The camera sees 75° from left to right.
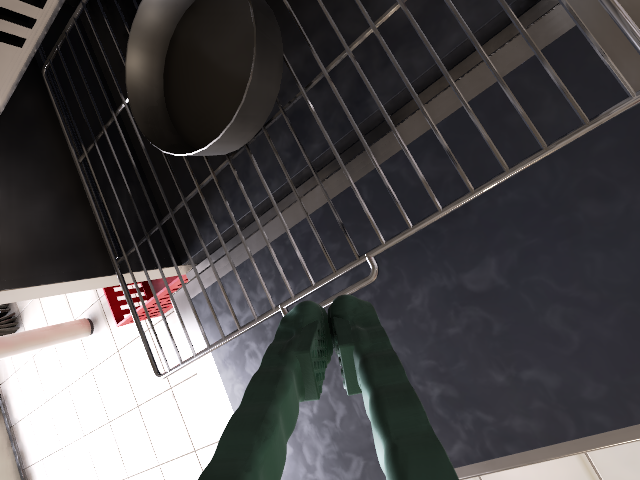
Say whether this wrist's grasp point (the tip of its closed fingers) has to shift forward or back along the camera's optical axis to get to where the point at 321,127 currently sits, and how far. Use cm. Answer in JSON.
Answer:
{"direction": "forward", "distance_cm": 23.9}

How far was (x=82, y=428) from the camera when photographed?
1.588m

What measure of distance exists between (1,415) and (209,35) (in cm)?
225.6

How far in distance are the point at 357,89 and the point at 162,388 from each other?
3.820 feet

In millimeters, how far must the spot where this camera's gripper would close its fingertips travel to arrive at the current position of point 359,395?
385

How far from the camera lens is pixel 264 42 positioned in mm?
395

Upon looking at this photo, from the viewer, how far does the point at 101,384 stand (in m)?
1.500

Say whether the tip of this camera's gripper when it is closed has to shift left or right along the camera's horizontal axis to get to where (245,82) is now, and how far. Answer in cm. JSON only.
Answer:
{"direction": "left", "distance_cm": 8.5}

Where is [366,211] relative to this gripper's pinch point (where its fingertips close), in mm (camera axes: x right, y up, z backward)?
(39, 63, -219)

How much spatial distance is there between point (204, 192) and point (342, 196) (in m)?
0.279

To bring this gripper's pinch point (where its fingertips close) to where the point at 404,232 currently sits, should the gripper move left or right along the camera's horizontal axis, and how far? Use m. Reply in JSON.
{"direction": "right", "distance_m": 0.071}

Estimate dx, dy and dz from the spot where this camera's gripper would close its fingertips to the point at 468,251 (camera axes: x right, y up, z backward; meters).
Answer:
(0.154, 0.024, -0.271)

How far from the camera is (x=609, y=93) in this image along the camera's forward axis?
0.371 metres

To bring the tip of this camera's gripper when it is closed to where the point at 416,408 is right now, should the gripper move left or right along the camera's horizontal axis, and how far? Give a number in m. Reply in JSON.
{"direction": "right", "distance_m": 0.018}

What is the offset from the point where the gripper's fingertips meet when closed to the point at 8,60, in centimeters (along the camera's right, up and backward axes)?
(-15.1, 12.1, -2.6)

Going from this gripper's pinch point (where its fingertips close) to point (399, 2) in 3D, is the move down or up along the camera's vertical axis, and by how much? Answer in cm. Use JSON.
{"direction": "up", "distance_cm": 24.3}

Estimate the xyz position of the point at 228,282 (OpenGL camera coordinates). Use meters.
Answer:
(-0.140, -0.065, -0.635)

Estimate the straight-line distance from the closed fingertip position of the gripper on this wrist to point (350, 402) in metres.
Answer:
0.395

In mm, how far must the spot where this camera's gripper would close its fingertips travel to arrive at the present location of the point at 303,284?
391

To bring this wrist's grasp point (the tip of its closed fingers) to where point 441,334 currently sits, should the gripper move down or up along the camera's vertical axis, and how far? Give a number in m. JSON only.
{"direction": "down", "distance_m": 0.068}
